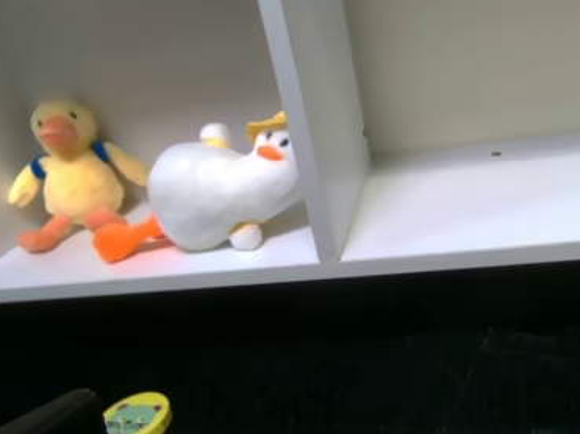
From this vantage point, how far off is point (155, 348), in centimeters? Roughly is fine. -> 44
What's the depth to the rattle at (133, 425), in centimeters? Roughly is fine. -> 34
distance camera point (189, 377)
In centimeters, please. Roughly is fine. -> 39
